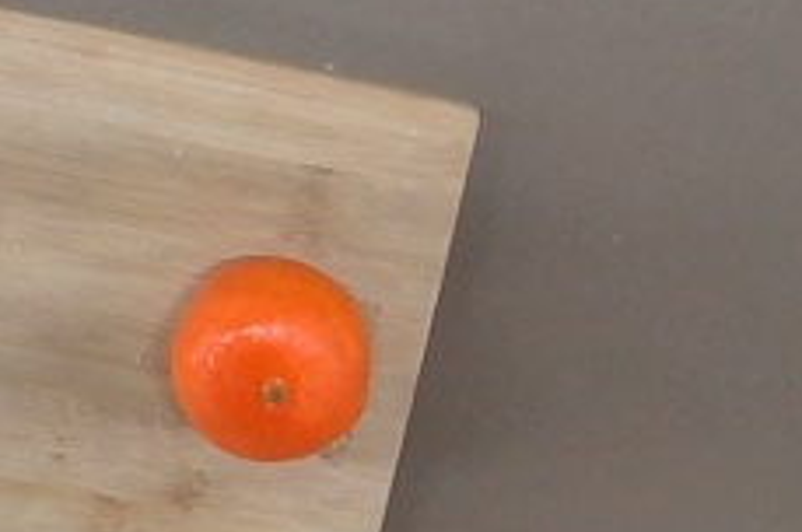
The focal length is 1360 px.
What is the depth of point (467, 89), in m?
0.54
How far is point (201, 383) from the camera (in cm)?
49.0
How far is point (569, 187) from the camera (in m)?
0.54
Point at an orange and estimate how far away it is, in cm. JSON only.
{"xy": [271, 358], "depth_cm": 48.2}
